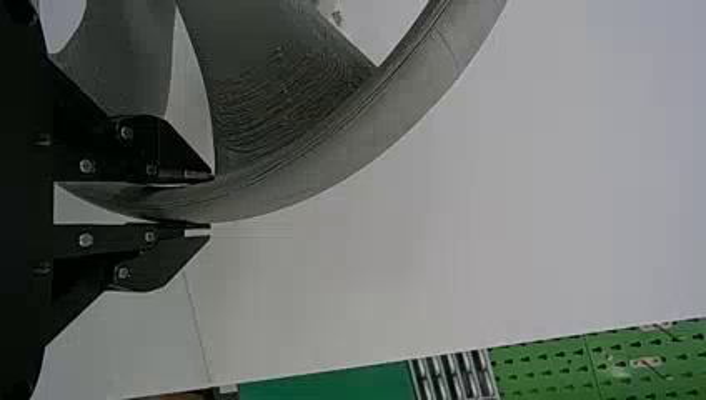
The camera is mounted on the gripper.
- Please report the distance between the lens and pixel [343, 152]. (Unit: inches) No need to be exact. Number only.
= 4
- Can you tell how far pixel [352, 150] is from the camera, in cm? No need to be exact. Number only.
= 11
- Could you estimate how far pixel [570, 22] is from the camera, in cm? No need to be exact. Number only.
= 27
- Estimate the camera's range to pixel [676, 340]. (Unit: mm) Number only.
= 991
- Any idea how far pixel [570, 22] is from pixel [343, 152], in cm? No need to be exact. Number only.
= 26
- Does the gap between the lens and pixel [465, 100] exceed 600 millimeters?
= no
